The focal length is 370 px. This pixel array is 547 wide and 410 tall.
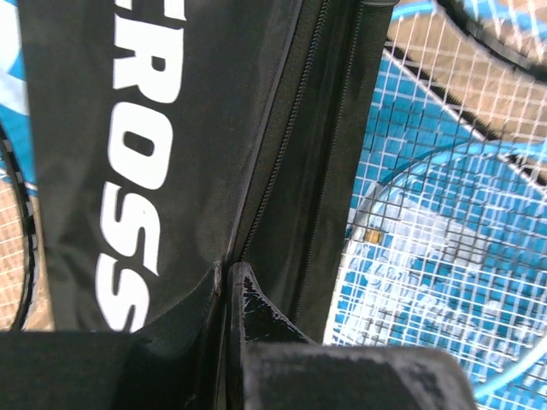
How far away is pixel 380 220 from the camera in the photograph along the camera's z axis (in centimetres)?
23.6

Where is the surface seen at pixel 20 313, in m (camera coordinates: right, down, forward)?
(-0.159, 0.068, 0.219)

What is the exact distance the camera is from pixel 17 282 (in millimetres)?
251

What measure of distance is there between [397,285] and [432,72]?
13.6cm

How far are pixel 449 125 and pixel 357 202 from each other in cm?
7.5

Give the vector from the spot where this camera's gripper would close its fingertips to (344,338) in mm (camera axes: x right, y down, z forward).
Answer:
(61, 59, 90)

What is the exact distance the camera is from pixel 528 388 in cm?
23.8

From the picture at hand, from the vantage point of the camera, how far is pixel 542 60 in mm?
232

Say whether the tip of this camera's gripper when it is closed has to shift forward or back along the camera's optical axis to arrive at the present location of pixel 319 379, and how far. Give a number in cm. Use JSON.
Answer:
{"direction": "back", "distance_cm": 11.5}

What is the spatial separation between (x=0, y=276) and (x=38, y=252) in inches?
1.95

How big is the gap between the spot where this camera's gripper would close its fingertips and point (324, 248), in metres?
0.095

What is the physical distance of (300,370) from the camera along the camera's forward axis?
33mm

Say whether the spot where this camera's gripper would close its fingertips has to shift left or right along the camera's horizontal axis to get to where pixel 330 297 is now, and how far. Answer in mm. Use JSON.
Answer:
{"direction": "right", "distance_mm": 52}

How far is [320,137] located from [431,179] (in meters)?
0.076

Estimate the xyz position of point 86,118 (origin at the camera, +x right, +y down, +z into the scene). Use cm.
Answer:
(-11.9, -5.5, 22.7)

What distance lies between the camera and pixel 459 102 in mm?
234

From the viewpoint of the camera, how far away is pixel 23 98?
0.771 ft

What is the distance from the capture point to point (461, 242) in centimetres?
23.5

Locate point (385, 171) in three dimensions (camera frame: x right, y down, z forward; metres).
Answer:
(0.070, -0.021, 0.235)

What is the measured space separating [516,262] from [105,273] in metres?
0.262

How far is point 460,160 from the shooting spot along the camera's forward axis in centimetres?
23.3

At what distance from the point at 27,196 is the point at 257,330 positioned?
0.704 ft
